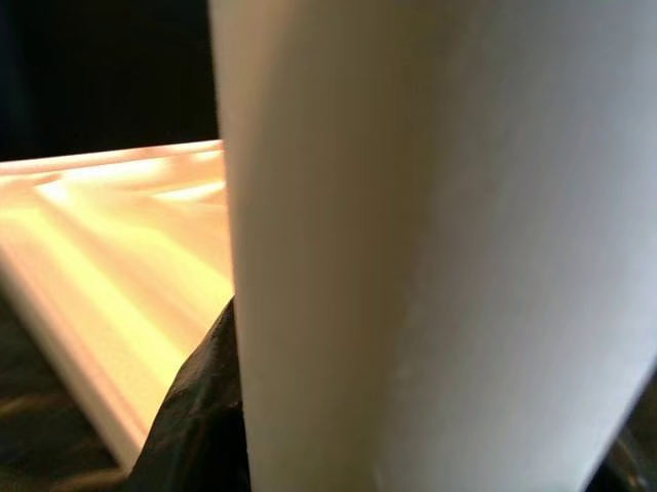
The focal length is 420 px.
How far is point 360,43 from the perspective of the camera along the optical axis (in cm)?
4.1

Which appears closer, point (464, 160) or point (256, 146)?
point (464, 160)

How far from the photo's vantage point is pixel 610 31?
0.146 ft

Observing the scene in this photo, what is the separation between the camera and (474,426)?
0.059 meters

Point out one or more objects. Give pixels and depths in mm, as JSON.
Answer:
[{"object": "leg", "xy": [440, 246], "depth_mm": 51}]

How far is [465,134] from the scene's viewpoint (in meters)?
0.047

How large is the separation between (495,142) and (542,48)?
0.035ft

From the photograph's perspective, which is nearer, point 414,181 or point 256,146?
point 414,181

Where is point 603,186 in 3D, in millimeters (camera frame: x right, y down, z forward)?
(33, -6, 50)

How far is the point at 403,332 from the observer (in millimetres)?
55

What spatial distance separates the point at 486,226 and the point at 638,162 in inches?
0.76

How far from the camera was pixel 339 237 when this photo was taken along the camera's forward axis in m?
0.053

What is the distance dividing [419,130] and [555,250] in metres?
0.024

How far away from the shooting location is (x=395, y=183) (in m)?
0.049

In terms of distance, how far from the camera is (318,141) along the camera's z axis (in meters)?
0.048

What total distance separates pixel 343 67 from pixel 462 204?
0.021 m

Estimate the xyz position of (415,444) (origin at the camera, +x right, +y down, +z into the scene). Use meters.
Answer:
(0.012, 0.030, 0.060)
